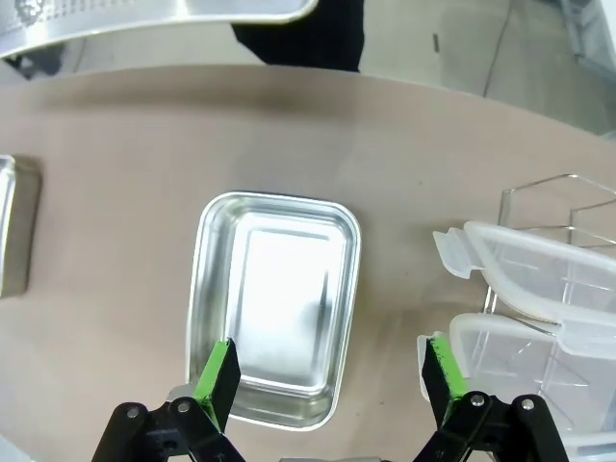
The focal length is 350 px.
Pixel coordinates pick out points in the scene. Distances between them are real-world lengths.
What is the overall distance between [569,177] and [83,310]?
0.55 meters

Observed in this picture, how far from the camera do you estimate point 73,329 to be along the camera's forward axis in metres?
0.34

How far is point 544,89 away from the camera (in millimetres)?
1101

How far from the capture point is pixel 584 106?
107.6cm

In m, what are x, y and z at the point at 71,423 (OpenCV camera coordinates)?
(-0.314, 0.246, 0.343)

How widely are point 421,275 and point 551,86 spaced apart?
138.1 centimetres

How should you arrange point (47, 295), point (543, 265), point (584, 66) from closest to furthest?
point (543, 265) < point (47, 295) < point (584, 66)

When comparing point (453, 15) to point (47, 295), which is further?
point (453, 15)

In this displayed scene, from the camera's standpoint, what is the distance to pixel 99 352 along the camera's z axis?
0.34 m

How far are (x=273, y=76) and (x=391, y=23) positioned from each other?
45.96 inches

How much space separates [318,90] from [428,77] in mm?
1067

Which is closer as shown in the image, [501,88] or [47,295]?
[47,295]

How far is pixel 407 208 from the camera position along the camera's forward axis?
30.2 cm

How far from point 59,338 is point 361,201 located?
1.283 ft

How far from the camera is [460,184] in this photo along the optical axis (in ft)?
0.97

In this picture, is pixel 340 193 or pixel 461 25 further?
pixel 461 25

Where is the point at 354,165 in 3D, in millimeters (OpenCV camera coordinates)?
(43, -66, 309)

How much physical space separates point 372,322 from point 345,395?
75mm

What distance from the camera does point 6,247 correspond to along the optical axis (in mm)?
298

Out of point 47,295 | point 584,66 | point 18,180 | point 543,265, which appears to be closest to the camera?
point 543,265

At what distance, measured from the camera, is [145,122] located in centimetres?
33.5

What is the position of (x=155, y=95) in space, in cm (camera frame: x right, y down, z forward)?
(-16.6, -15.6, 33.5)

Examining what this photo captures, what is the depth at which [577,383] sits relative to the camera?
0.27 m
